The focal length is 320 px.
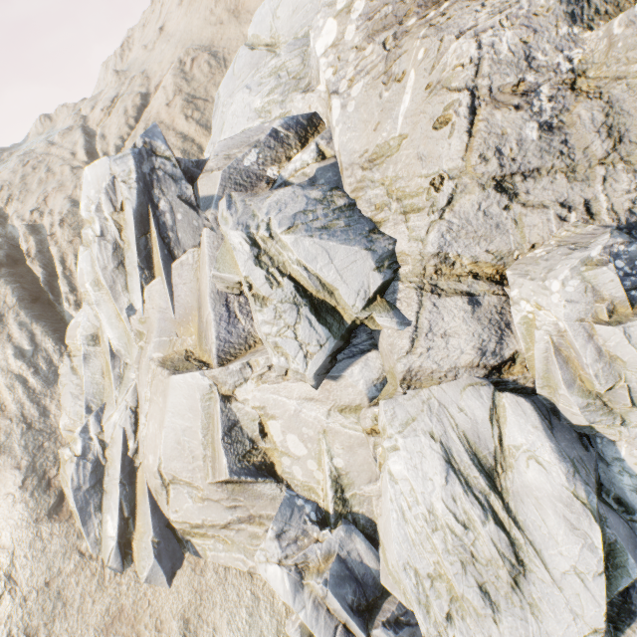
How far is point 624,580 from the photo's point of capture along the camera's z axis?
250 inches

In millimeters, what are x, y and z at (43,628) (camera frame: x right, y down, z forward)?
(-10463, 11788, 12109)

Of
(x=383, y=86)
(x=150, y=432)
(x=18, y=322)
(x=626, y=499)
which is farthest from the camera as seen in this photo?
(x=18, y=322)

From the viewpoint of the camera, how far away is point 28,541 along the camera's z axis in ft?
45.0

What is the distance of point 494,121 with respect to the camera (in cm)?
752

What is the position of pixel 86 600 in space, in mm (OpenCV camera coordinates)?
(-8979, 10901, 12305)

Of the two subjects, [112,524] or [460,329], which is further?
[112,524]

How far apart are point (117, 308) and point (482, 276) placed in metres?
14.2

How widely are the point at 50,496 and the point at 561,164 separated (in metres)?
22.4

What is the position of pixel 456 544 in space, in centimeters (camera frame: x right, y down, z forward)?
(319, 524, 738)

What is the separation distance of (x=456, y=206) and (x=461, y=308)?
2526 mm

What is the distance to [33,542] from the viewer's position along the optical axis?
13.7m

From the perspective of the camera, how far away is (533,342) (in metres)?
7.40

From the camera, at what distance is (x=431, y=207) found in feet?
26.6

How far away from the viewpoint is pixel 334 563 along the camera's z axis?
933cm

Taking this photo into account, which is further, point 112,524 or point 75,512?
point 75,512

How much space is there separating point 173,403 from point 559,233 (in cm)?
1297

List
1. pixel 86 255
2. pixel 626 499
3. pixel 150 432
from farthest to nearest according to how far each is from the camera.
pixel 86 255 → pixel 150 432 → pixel 626 499

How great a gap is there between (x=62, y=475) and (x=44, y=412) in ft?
12.5

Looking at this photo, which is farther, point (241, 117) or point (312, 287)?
point (241, 117)

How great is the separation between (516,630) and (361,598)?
412 cm

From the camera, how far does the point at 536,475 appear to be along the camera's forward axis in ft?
23.2

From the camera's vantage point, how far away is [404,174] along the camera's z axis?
28.1 feet
